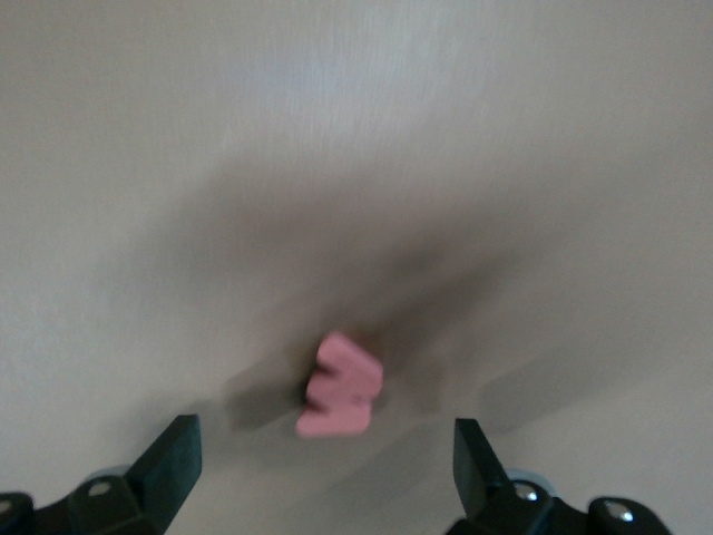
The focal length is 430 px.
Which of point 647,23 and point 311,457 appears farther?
point 311,457

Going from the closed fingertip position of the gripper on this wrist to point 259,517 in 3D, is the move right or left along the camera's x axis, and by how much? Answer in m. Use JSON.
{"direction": "left", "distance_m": 0.028}

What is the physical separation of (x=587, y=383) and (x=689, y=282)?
0.156 ft

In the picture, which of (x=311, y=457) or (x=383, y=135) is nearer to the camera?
(x=383, y=135)

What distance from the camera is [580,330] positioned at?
0.485ft

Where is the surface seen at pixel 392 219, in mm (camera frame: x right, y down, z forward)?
(11, -16, 141)

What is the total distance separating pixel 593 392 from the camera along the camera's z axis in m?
0.153

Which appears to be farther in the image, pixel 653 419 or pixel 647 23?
pixel 653 419

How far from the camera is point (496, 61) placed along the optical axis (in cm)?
13.0

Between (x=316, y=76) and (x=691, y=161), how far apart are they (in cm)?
12.1

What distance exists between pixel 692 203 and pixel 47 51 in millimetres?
209

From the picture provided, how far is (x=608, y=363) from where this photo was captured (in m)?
0.150

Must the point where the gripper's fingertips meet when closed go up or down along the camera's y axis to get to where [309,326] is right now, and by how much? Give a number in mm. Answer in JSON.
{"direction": "up", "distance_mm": 40}

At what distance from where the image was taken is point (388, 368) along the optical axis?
0.153 meters

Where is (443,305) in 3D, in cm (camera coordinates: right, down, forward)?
(2.9, 1.3, 14.7)

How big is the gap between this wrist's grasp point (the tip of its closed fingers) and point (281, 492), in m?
0.032

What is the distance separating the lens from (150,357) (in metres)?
0.153

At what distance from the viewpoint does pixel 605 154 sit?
0.443ft

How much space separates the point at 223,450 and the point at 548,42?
177 mm

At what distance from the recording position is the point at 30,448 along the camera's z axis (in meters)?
0.162

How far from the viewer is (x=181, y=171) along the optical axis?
5.47 inches

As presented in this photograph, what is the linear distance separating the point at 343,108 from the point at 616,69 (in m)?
0.084

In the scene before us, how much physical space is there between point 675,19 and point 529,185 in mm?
62

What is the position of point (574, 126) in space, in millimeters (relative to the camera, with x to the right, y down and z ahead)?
(67, -45, 133)

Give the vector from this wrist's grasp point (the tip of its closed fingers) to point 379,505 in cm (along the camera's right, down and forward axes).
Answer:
(1.9, 3.1, 0.1)
